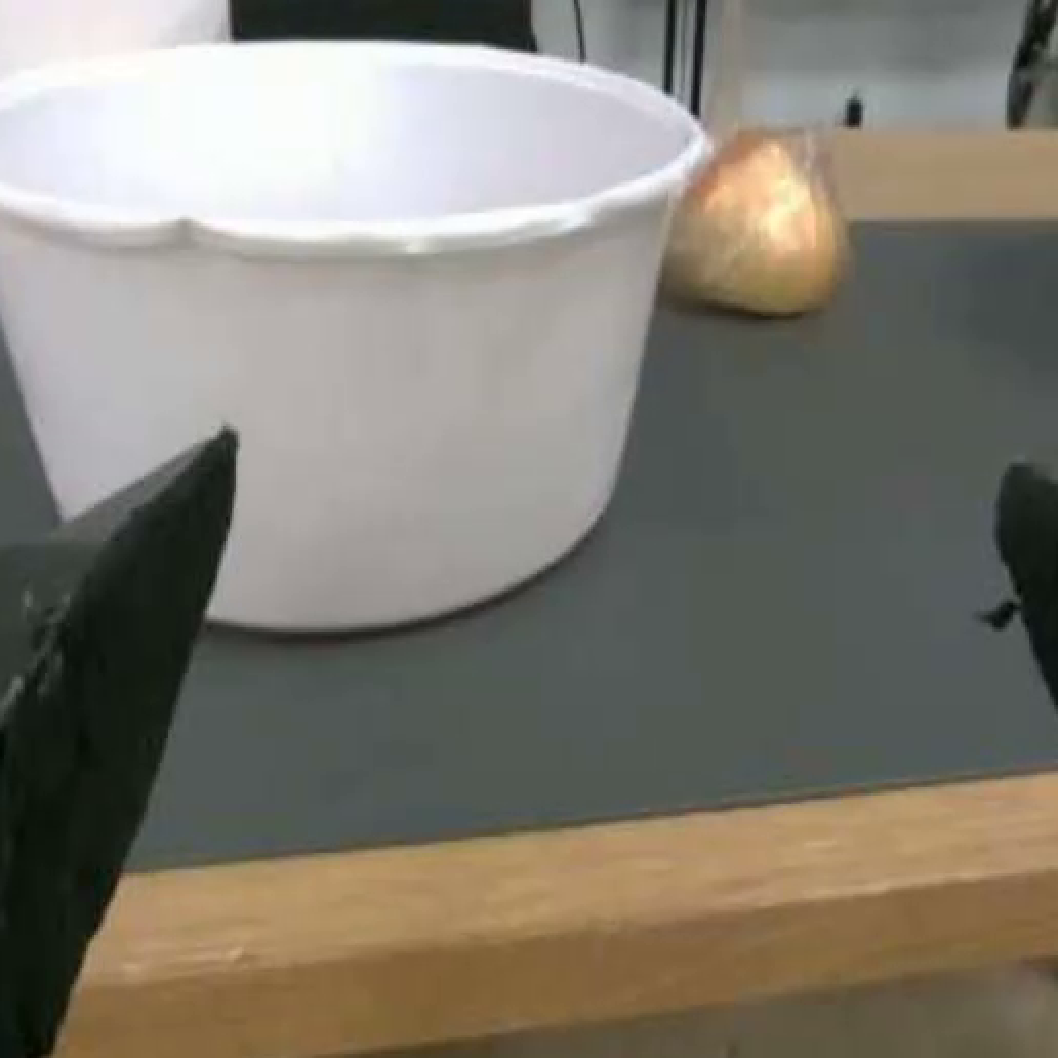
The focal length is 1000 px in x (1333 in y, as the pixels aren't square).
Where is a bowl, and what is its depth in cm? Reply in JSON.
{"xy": [322, 310], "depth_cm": 22.8}
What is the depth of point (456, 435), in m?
0.254
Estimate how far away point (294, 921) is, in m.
0.216
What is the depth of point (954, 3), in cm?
308.5
